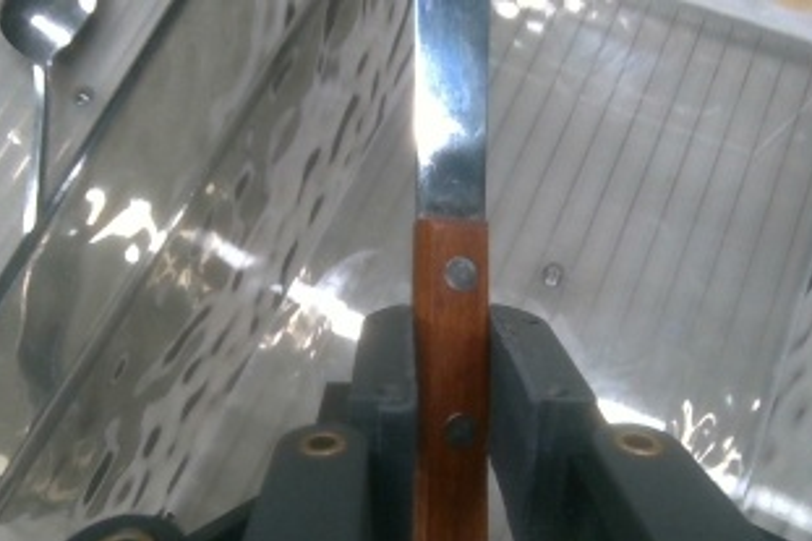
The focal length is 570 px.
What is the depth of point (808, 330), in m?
0.17
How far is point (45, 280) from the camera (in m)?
0.11
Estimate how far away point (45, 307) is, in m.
0.12
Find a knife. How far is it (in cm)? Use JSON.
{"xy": [450, 246], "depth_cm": 8.5}
